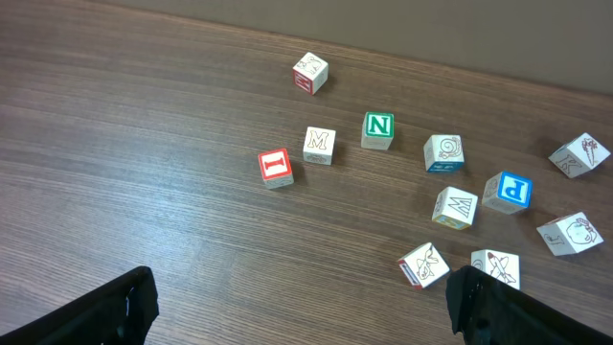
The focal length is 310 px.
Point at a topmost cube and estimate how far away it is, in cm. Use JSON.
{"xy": [309, 68], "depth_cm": 36.0}
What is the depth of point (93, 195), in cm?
34.6
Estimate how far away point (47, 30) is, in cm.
43.9
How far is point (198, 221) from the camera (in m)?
0.331
